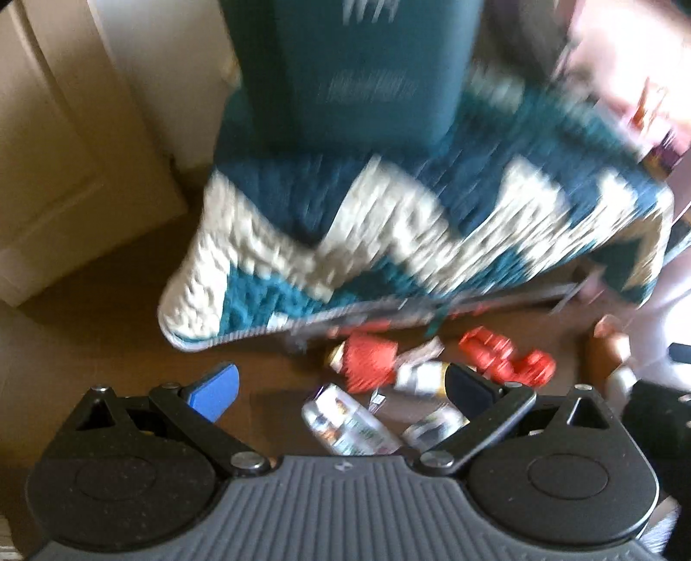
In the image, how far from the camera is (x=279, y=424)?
0.498 metres

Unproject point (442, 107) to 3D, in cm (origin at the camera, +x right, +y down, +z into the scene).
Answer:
(8.3, -15.0, 23.1)

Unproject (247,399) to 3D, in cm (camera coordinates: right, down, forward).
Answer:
(-16.1, 19.2, 51.8)

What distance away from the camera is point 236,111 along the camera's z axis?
0.303 metres

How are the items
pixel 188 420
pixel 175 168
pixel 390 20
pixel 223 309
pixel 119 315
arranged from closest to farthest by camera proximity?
pixel 188 420, pixel 390 20, pixel 223 309, pixel 119 315, pixel 175 168

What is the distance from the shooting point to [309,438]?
485mm

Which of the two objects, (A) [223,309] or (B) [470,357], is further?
(B) [470,357]

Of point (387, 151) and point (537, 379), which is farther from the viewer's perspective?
point (537, 379)

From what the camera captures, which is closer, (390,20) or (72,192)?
(390,20)

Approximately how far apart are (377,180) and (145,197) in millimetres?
640

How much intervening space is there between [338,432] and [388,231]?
1.072 ft

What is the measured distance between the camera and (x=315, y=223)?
0.249 m

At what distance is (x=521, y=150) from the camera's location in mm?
258

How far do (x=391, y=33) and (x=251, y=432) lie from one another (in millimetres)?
557

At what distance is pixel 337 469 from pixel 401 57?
241 mm

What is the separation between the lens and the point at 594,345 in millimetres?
516

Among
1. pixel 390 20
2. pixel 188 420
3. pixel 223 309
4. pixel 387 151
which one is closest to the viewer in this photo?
pixel 188 420

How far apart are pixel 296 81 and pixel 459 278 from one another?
25.3cm

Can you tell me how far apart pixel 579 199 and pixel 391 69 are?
0.223m

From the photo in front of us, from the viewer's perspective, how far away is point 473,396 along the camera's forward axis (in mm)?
107

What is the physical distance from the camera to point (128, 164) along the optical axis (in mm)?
549

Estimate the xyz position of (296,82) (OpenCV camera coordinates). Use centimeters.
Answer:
(-3.4, -15.3, 20.5)

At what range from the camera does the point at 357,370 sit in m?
0.507
